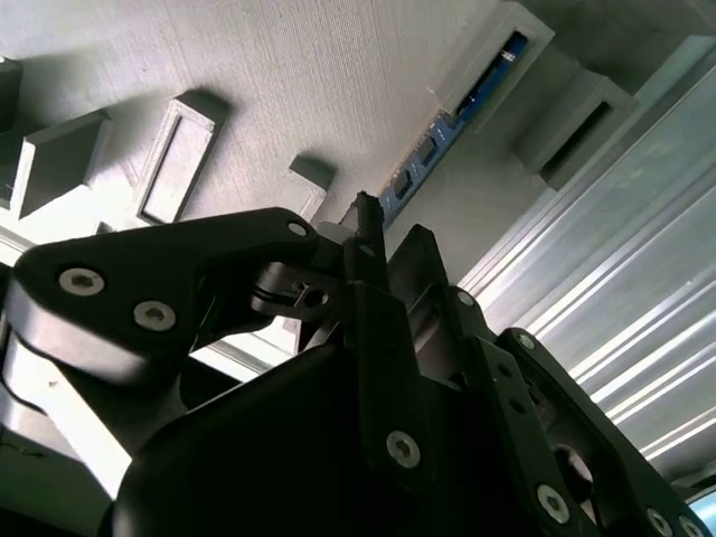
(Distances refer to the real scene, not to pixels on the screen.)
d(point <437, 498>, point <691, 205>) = 7.1 in
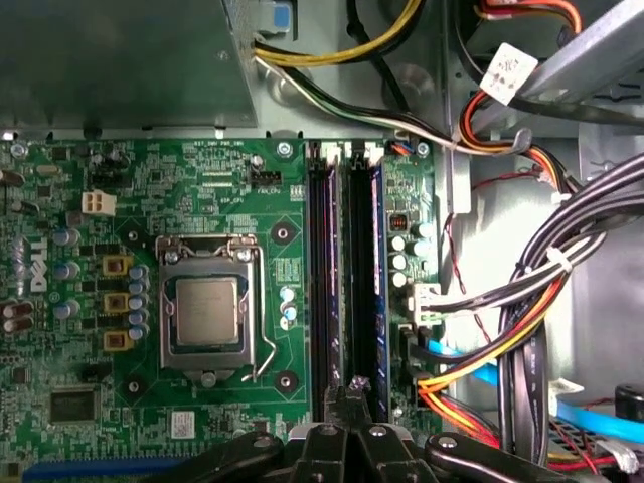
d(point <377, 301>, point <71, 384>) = 6.2 in
